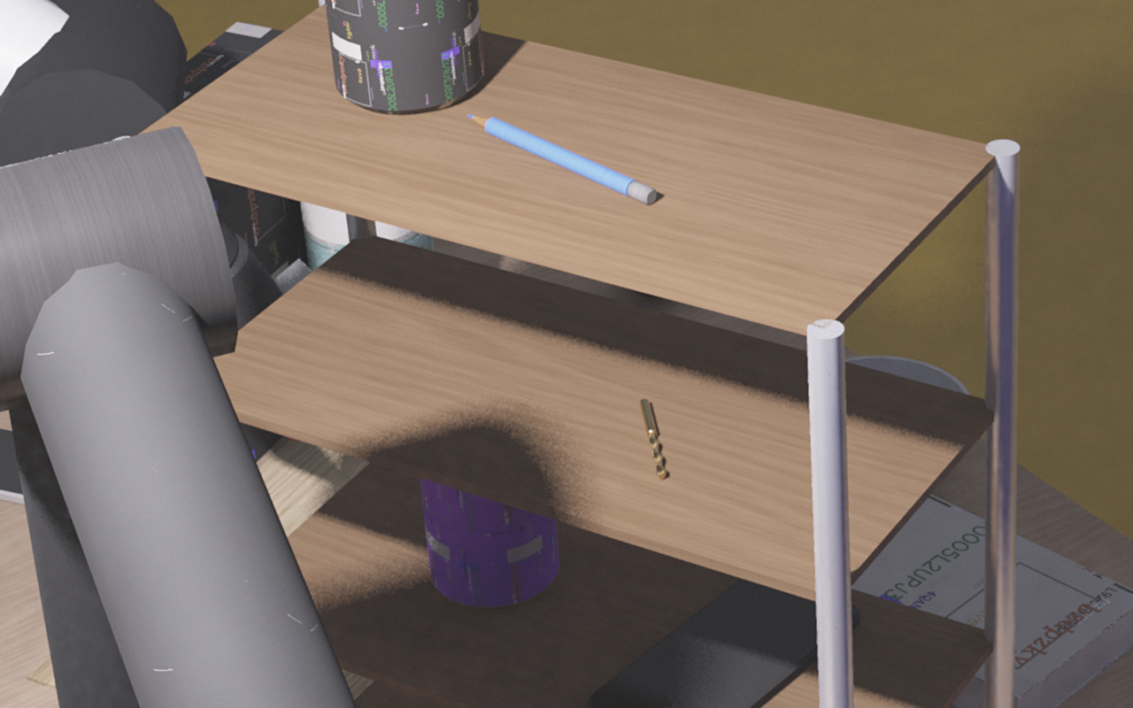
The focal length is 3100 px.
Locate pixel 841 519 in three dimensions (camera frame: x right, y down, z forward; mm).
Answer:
(129, 78, 1460)

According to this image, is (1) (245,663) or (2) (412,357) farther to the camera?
(2) (412,357)

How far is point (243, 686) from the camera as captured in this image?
3.664ft

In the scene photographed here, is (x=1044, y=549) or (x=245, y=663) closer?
(x=245, y=663)

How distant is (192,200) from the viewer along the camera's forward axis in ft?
4.101

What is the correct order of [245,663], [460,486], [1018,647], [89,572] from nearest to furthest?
1. [245,663]
2. [89,572]
3. [460,486]
4. [1018,647]

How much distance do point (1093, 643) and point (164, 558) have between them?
2.942ft

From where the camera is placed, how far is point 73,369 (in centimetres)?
121.1

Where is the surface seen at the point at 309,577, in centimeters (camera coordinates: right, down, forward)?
(-14.9, 12.9, 179.4)

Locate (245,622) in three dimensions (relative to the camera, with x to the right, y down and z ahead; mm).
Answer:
(-117, 98, 1134)

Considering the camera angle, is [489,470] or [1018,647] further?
[1018,647]

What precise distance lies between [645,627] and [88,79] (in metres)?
0.437

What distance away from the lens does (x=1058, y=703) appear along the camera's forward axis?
190.1 cm

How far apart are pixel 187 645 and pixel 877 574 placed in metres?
0.905

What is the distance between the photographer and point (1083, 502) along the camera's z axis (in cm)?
334.8

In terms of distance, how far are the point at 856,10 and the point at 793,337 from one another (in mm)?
2164

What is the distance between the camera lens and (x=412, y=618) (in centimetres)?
175.5

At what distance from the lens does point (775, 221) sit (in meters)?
1.496

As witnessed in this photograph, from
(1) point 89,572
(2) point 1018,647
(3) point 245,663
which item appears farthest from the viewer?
(2) point 1018,647

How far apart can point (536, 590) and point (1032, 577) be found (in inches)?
14.61

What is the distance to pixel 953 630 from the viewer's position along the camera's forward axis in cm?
171.1

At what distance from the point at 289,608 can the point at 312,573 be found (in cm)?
65.2

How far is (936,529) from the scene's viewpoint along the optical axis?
2008mm
